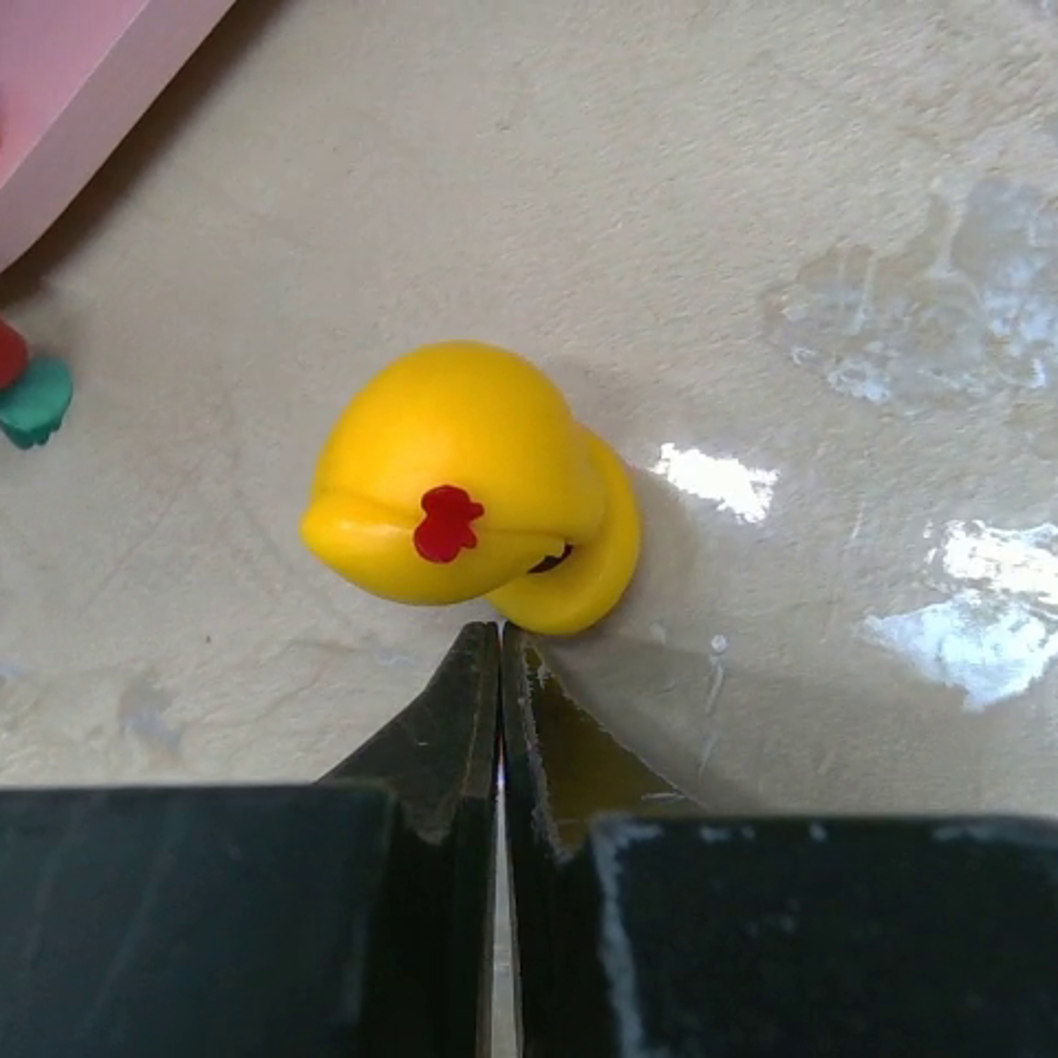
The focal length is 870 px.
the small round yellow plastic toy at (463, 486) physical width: 3.5 cm
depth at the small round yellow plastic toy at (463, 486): 10.8 cm
